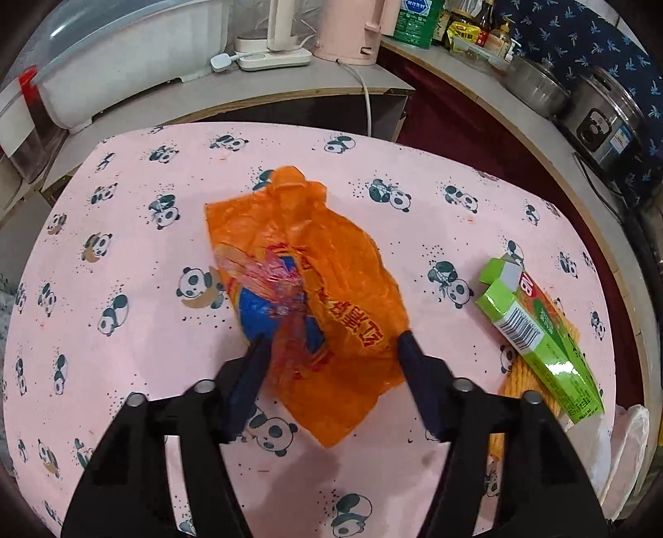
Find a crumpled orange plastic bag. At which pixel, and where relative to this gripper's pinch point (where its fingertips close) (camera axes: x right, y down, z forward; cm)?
(314, 282), offset (-0.8, -2.8, -1.2)

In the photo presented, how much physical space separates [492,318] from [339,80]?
428mm

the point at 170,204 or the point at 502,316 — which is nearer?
the point at 502,316

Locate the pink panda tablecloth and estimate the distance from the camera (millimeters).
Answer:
[124, 257], 141 millimeters

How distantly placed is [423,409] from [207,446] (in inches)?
2.74

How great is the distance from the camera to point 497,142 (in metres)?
0.342

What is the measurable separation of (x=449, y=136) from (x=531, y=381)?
0.510 metres

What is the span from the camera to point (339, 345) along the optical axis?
108 millimetres

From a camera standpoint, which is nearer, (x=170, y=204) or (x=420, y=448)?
(x=420, y=448)

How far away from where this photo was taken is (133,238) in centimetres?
14.9

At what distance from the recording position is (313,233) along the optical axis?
13.0 centimetres

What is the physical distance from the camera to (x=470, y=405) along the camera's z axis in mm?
63

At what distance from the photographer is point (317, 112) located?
1.206 ft

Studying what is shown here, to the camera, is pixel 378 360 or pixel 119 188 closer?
pixel 378 360

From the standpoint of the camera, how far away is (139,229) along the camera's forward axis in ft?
0.501

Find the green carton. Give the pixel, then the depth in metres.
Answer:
(538, 331), 0.119 metres

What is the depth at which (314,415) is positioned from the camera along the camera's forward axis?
0.348 feet

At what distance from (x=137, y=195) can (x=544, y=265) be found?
380 mm

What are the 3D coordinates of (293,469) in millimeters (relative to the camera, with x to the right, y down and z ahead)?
(-20, 104, 100)

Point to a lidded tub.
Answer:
[124, 62]

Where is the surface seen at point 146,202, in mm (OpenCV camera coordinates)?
(-154, -54, 164)
